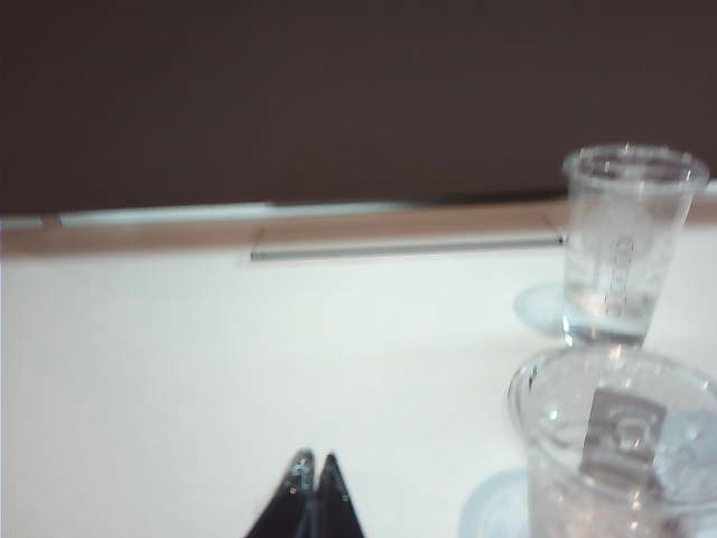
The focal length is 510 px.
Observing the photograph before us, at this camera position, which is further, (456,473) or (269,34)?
(269,34)

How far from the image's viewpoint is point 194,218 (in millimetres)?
730

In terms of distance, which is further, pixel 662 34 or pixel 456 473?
pixel 662 34

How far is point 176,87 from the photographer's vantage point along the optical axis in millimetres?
627

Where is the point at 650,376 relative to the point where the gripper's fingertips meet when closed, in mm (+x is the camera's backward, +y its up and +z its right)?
(-130, -9, 133)

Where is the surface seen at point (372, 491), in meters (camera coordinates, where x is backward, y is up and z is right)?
(-0.314, -0.136, 0.003)

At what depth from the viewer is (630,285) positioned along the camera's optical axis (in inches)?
15.06

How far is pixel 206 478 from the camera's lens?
0.33 metres

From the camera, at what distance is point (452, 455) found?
13.16 inches

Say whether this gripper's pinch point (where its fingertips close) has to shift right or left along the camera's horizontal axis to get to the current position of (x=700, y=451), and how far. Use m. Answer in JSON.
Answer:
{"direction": "right", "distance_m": 0.133}

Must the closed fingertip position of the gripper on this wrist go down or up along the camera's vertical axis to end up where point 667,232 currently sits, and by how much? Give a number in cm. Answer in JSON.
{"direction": "up", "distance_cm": 6.4}

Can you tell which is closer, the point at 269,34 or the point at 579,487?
the point at 579,487

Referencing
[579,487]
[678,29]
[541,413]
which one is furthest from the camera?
[678,29]

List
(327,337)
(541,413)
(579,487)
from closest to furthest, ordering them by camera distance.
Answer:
(579,487) → (541,413) → (327,337)

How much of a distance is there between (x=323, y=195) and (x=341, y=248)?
0.364ft

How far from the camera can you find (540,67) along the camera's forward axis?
60.9 cm

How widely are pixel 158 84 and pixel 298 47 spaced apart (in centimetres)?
18.0

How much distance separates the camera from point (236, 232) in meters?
0.69

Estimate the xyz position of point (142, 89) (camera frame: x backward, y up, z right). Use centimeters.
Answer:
(-62.9, 22.3, -27.7)

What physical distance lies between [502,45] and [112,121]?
0.49 m

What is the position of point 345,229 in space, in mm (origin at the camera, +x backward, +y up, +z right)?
(-682, 55, -30)

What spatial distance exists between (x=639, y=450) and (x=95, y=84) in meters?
0.68

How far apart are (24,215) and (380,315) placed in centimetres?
56.8

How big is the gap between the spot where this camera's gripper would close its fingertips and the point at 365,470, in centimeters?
25.0

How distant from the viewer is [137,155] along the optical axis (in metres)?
0.68

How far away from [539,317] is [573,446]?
0.28 meters

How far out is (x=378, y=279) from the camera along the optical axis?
0.55 meters
